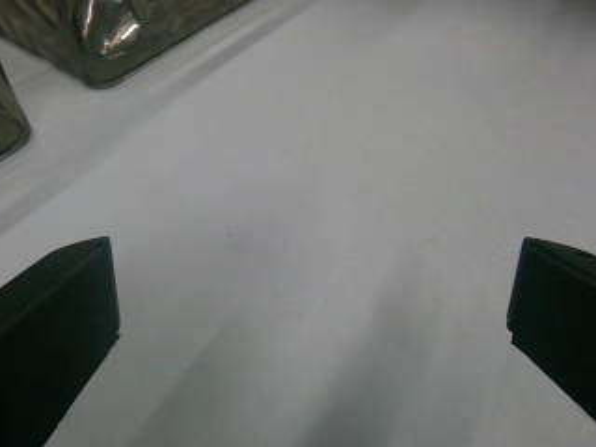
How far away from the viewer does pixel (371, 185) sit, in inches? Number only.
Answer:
7.1
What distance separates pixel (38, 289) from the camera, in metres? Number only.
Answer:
0.063
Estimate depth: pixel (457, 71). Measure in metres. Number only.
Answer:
0.247
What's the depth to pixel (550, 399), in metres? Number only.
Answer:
0.133
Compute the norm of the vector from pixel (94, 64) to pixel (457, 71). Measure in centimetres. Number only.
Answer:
20.1
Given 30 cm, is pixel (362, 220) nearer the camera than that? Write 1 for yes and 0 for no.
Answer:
1
